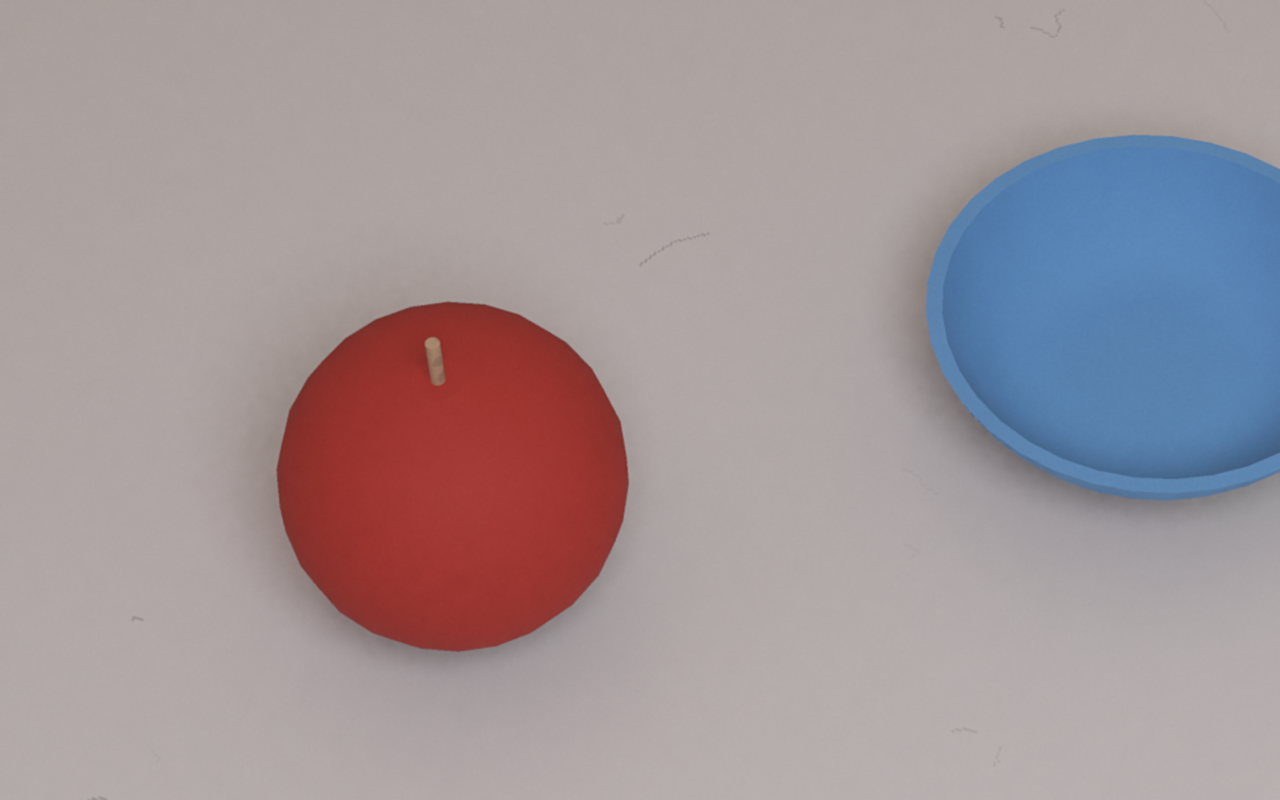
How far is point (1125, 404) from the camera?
0.629 meters

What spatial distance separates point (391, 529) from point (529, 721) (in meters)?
0.052

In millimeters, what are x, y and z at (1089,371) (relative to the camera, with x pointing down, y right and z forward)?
(-5, 85, 634)

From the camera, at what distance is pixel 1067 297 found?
644mm

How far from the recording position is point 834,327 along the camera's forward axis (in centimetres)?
64.8

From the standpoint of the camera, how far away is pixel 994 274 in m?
0.639

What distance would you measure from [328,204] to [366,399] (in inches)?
4.23

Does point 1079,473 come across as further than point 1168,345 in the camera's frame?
No

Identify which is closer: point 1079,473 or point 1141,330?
point 1079,473

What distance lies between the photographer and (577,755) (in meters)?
0.594

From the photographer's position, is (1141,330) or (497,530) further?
(1141,330)

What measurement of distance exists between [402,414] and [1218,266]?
170mm

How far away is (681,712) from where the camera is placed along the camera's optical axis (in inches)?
23.56

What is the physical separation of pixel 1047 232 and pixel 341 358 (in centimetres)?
14.5

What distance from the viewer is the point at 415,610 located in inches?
22.66

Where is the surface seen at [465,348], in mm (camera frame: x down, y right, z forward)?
(-9, -30, 578)

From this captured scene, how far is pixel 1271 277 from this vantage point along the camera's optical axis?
63.9cm
